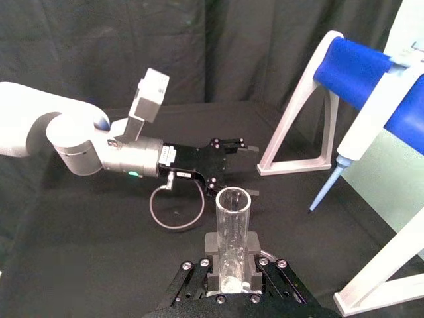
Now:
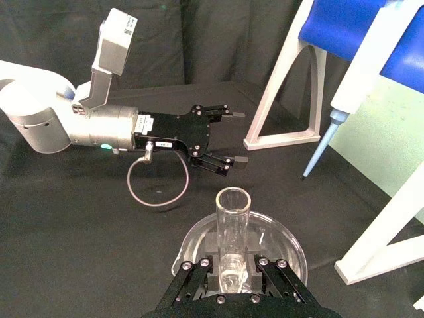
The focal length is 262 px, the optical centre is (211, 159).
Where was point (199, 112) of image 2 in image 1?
[217, 146]
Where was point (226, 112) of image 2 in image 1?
[242, 145]
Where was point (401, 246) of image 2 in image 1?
[401, 283]
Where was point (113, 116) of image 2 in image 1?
[141, 148]
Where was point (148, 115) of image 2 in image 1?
[171, 147]
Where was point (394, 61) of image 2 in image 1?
[396, 118]
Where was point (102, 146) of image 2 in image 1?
[129, 172]
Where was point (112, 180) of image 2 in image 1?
[135, 199]
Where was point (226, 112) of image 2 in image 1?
[242, 146]
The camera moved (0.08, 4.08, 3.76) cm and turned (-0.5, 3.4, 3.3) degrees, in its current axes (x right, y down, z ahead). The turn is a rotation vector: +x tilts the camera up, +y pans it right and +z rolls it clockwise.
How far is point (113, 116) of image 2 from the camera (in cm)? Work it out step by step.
In image 1: (141, 148)
Lens distortion: small
With the camera's turn undone = (141, 148) rotated by (0.5, -3.4, -3.3) degrees = (123, 150)
Disparity in y = 150 - 116 = 34 px
Pixels from centre = 150 - 159 = -9 px
Depth = (focal length * move down - pixels from centre * move ahead) / disparity = (262 * 4.08 - (-9) * 3.76) / 34 = (1068.96 - (-33.84)) / 34 = 1102.8 / 34 = 32.4 cm
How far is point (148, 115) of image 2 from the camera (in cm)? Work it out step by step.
In image 1: (171, 147)
Lens distortion: small
With the camera's turn undone = (171, 147) rotated by (0.5, -3.4, -3.3) degrees = (154, 147)
Disparity in y = 147 - 115 = 32 px
Pixels from centre = 147 - 159 = -12 px
Depth = (focal length * move down - pixels from centre * move ahead) / disparity = (262 * 4.08 - (-12) * 3.76) / 32 = (1068.96 - (-45.12)) / 32 = 1114.08 / 32 = 34.8 cm
